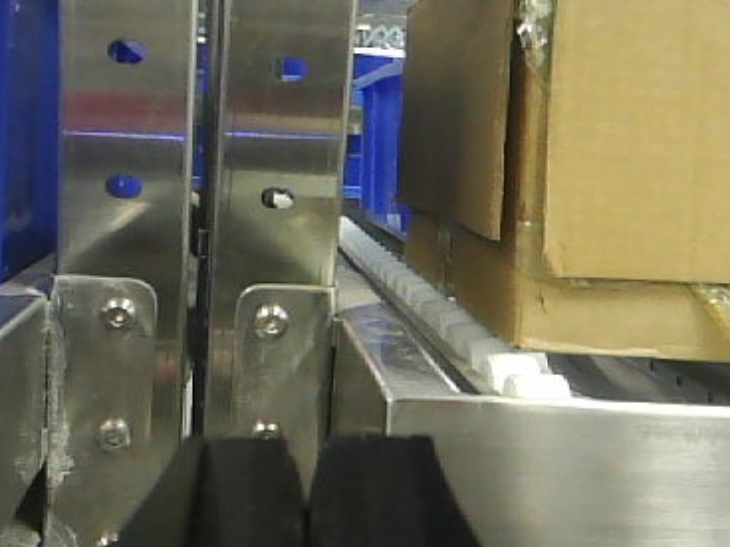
Between the shelf lip at (707, 504) and the flatter box at (629, 314), the nearer to the camera turns out to be the shelf lip.
The large box at (729, 88) sits 442 mm from the camera.
The picture puts the surface at (643, 161) at a depth of 430 mm.
